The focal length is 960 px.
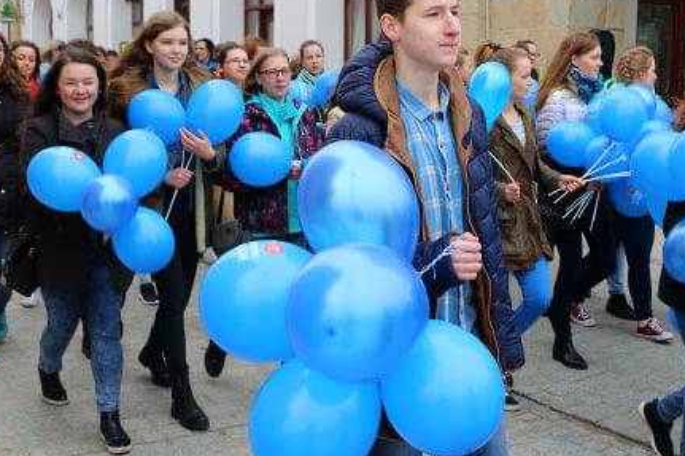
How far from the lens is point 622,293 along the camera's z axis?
21.9ft

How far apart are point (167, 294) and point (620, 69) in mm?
3043

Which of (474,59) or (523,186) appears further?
(474,59)

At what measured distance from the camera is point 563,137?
5184 mm

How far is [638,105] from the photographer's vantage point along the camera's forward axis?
15.9 feet

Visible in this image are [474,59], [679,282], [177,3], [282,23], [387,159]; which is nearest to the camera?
[387,159]

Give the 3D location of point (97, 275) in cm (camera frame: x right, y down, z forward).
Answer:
(-111, 22, 449)

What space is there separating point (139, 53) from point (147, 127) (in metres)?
0.46

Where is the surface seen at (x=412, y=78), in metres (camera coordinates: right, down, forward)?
(0.19, -0.40, 2.53)

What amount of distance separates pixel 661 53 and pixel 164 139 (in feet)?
31.4

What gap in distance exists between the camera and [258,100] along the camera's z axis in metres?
5.12

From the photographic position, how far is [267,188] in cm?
496

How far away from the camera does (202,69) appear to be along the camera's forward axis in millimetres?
5051

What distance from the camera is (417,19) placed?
2464mm

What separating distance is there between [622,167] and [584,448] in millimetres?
1688

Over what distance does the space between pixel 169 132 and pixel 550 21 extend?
601 cm

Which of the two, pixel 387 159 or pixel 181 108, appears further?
pixel 181 108

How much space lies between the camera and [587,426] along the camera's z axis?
4.55m

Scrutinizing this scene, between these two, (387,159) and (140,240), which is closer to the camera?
(387,159)

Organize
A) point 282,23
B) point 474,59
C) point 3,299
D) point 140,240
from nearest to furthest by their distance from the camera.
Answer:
point 140,240, point 3,299, point 474,59, point 282,23

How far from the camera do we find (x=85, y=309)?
4.58 meters

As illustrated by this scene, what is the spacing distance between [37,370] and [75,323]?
3.40 ft

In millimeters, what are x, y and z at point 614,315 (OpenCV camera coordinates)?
(1909, 616, 6620)
